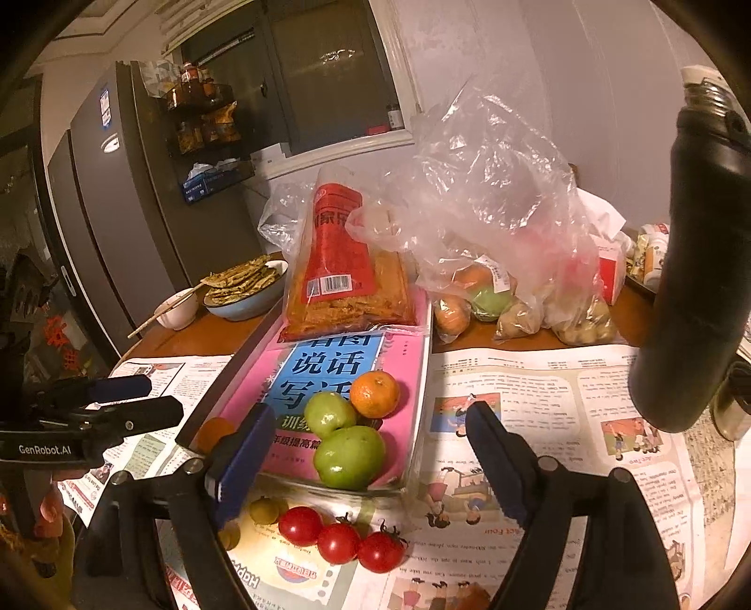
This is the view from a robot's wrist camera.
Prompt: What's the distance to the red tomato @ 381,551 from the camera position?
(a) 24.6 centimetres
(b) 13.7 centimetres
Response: (b)

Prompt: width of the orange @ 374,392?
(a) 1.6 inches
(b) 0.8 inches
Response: (a)

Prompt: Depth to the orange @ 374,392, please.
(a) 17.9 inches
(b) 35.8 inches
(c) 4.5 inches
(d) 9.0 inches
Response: (d)

